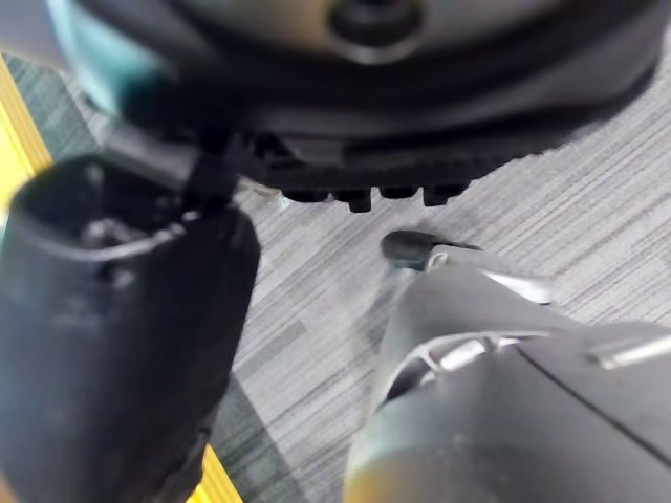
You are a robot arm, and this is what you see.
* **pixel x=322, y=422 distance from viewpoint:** 668 mm
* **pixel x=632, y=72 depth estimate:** 46 mm
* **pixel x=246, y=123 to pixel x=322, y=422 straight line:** 724 mm
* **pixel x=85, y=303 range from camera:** 37 mm
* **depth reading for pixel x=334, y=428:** 662 mm
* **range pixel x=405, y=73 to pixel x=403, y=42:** 3 mm
